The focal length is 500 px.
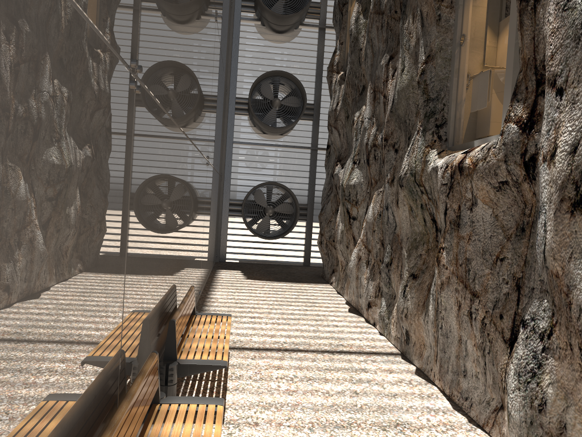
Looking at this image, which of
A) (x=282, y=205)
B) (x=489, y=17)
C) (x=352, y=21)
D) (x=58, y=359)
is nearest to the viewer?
(x=58, y=359)

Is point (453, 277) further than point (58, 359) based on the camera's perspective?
Yes

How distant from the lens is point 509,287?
4.19 m

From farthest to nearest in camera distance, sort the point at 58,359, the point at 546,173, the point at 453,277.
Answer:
the point at 453,277
the point at 546,173
the point at 58,359

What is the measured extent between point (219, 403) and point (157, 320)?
3.48ft

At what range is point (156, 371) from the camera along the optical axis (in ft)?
11.2

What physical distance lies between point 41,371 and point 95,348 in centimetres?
68

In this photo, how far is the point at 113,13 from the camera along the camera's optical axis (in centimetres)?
235

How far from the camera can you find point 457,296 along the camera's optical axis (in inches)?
193

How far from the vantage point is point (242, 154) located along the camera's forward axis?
49.3ft

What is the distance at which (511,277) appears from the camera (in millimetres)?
4185

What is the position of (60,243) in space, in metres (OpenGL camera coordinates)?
(-0.84, -0.09, -1.83)

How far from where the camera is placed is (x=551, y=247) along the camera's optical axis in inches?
131

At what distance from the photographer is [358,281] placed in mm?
8876

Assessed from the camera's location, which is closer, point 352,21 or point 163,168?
point 163,168

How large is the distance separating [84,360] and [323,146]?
13668 mm

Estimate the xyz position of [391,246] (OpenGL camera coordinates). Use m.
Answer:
(1.49, -0.42, -7.48)

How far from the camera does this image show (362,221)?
9289 millimetres

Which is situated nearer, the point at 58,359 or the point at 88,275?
the point at 58,359

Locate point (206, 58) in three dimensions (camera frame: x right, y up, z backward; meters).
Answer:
(-1.24, 2.32, -7.33)

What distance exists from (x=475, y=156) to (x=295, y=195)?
30.9 ft

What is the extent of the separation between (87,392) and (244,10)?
1447cm

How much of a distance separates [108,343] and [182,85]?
9.93 feet
